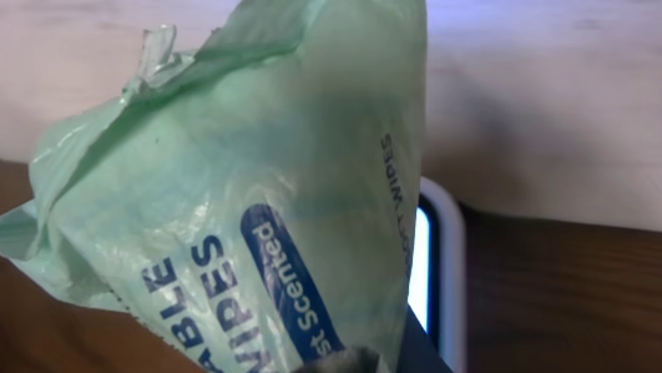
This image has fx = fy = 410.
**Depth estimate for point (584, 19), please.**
About 15.0 cm from the camera.

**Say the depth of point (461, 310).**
14.6 cm or so.

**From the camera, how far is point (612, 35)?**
Close to 15.3 cm.

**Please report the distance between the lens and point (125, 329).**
About 24.3 cm from the camera.

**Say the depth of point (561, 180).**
Maybe 22.1 cm.

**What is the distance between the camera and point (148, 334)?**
Roughly 23.8 cm from the viewpoint.

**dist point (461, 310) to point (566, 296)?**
Roughly 10.9 cm.

